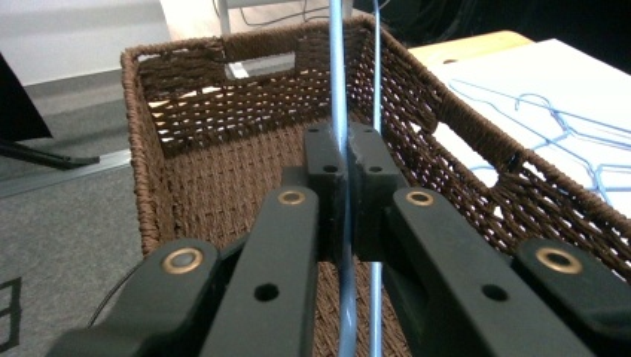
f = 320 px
What depth would a depth sensor at the camera report for the surface at <249, 49>, in centimetres? No need to be exact.

33cm

Need depth of the surface at <49, 148> from the camera. Use centimetres. No need to be exact.

130cm

Which one is more distant from the lens: the surface at <94, 40> or the surface at <23, 146>?

the surface at <94, 40>

Depth to the surface at <176, 30>, please. Use centimetres. No need to be exact.

199cm

What's the z-distance of the surface at <316, 341> from the camera, in centimetres? No need to be exact.

24cm

